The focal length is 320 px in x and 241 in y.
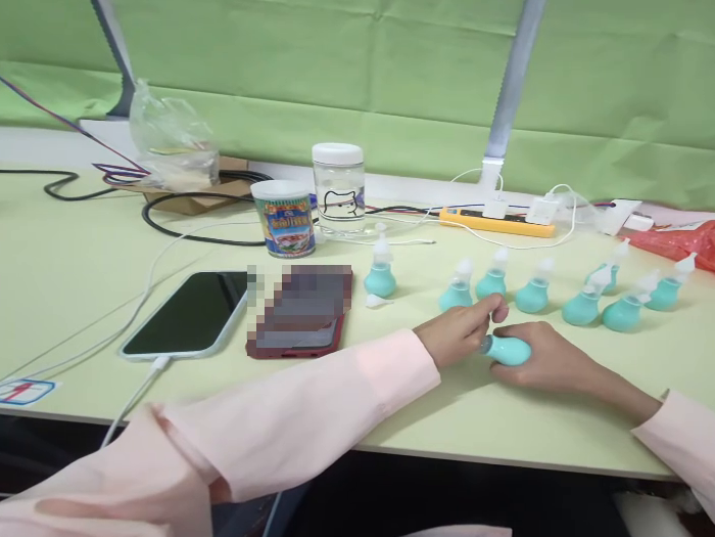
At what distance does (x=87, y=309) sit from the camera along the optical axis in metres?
0.522

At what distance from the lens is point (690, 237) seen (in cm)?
43.3

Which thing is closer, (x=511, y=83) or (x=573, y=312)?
(x=573, y=312)

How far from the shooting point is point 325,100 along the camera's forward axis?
2.025ft

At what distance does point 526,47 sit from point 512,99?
106 mm

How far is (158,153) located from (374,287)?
1.521 ft

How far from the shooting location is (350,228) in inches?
21.29

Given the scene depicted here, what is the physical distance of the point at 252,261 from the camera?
49.4 centimetres

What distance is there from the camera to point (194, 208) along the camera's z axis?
640mm

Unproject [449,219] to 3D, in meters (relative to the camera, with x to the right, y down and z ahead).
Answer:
(0.172, -0.121, 0.581)

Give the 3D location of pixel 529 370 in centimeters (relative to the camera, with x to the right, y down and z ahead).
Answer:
(13.4, 10.6, 23.7)

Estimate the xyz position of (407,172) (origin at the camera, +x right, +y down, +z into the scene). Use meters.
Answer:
(0.102, -0.259, 0.643)

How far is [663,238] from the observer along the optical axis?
1.553 ft

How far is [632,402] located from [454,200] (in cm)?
54.3

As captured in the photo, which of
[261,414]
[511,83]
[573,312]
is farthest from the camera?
[511,83]

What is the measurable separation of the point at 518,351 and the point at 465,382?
0.217 ft

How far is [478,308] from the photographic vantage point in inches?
10.13

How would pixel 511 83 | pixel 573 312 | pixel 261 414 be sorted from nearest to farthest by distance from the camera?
pixel 261 414
pixel 573 312
pixel 511 83

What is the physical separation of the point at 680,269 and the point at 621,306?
104 mm

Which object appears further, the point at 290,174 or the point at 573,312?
the point at 290,174

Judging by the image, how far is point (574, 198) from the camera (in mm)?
522

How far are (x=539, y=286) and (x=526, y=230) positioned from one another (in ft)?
0.808
